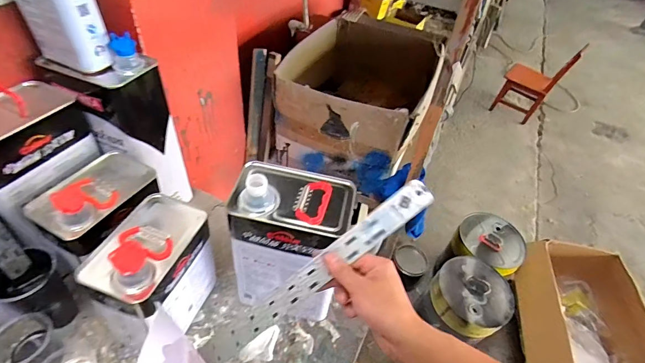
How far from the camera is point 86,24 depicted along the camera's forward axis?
0.515m

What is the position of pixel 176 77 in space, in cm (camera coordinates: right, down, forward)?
(-29.4, -21.0, 73.3)

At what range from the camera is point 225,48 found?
33.11 inches

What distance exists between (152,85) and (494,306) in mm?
1223

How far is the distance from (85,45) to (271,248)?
400mm

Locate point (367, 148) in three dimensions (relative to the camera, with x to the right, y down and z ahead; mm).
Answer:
(113, -82, 910)

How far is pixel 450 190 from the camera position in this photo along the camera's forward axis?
212.7 centimetres

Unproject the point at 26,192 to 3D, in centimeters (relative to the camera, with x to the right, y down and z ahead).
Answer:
(-44.0, 1.6, 53.9)

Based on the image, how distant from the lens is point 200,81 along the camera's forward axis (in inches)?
31.62

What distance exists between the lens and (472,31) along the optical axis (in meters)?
2.020

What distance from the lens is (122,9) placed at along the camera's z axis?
1.897 ft

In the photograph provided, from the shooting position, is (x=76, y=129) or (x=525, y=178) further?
(x=525, y=178)

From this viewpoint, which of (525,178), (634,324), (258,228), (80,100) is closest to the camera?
(258,228)

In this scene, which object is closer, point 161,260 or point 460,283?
point 161,260

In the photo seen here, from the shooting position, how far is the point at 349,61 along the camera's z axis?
1.294 meters

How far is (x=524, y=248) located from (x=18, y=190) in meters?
1.534

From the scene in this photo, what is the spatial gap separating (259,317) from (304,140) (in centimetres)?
61.7

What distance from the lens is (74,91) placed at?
580 millimetres

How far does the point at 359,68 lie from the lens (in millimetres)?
1295

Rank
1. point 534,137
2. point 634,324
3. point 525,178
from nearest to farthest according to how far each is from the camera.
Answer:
point 634,324 < point 525,178 < point 534,137

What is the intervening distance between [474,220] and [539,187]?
0.996 m

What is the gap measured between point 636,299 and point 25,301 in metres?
1.681

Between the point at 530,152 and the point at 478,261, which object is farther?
the point at 530,152
